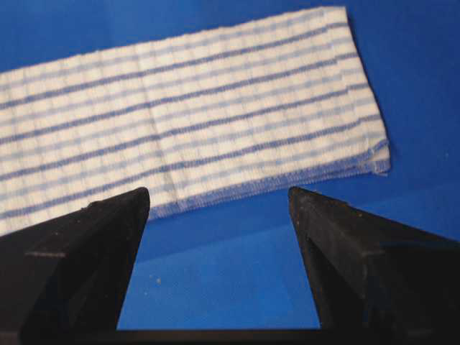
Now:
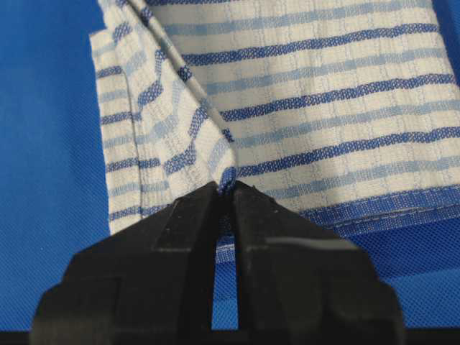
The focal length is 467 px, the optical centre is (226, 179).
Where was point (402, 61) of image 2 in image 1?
[104, 137]
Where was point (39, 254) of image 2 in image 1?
out of view
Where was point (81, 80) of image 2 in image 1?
out of view
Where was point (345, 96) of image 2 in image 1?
[63, 163]
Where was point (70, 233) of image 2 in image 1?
out of view
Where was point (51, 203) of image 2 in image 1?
out of view
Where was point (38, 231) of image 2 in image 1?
out of view
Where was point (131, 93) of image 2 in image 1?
out of view
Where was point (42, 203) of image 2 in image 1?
out of view
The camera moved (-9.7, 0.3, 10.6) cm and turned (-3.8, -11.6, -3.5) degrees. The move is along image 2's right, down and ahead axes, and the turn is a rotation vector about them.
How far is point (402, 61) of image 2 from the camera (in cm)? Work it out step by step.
Same point in image 1: (104, 137)
Lens distortion: small
Without the rotation = (104, 137) rotated by (3.8, 11.6, 3.5) degrees = (204, 103)
Disparity in x = 204 - 402 = -198 px
Pixels from centre = 204 - 226 = -22 px
Depth = (focal length * move right - pixels from centre * move ahead) / disparity = (467 * (-9.7) - (-22) * 10.6) / (-198) = (-4529.9 - (-233.2)) / (-198) = -4296.7 / (-198) = 21.7 cm
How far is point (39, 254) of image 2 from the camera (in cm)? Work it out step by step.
Same point in image 1: out of view, so can't triangulate
Depth ~ 22.2 cm
